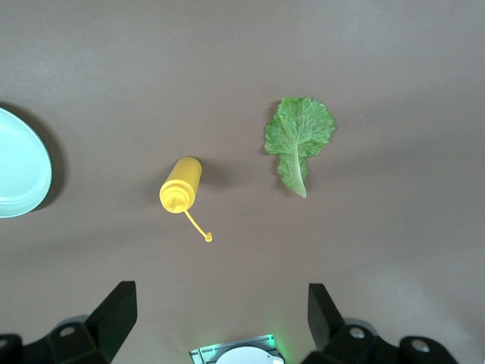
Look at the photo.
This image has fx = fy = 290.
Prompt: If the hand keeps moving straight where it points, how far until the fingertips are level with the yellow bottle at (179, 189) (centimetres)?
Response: 22.7 centimetres

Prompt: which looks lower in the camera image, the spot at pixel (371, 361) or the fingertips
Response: the spot at pixel (371, 361)

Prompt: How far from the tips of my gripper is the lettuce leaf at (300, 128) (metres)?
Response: 0.379 metres

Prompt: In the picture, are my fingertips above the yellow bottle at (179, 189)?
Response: no

